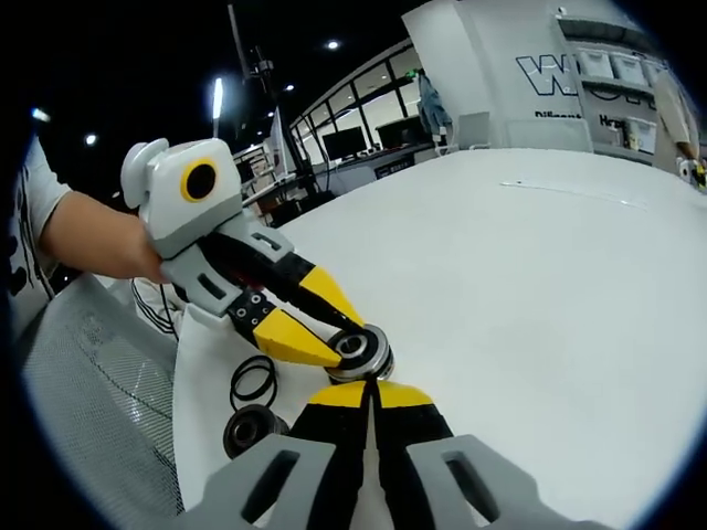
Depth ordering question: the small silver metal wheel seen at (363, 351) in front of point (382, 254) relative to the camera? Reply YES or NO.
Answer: YES
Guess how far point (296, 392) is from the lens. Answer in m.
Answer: 0.137 metres
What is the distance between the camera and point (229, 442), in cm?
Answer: 8.9 centimetres
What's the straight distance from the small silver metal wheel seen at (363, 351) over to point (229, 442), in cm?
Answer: 9.9 centimetres
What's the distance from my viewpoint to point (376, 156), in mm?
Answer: 2089 millimetres
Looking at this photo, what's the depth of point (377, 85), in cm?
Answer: 301.7 centimetres
